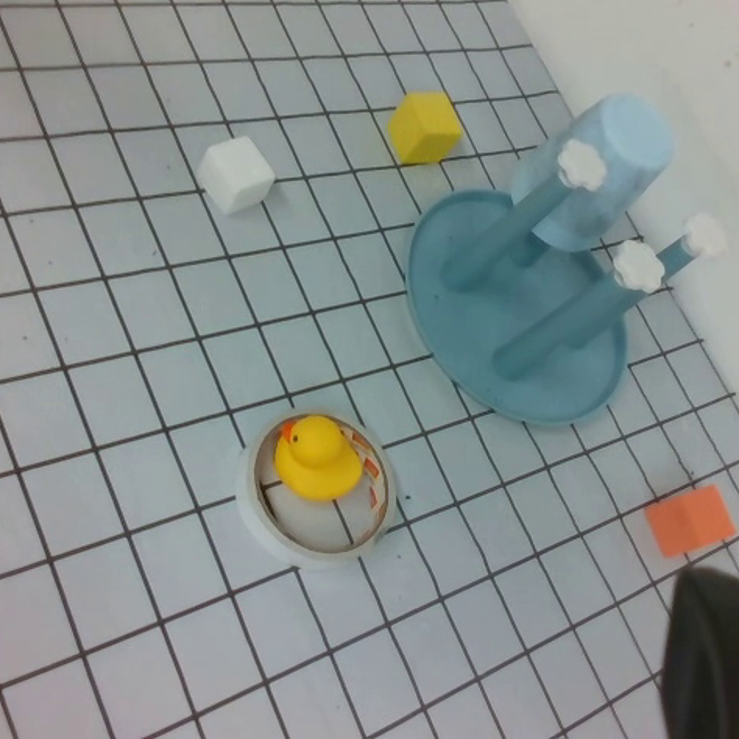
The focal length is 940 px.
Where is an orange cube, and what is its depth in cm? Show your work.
Pixel: (689, 523)
Endpoints: (652, 534), (727, 508)
Size in pixels = √((727 − 652)² + (534 − 508)²) = 79 px
True size ≈ 5.2 cm
Depth = focal length × true size / size in pixels = 940 × 5.2 / 79 = 61.9 cm
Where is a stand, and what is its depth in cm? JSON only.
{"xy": [523, 357], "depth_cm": 62.2}
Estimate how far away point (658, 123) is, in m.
0.591
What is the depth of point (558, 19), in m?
0.796
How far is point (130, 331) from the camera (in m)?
0.535
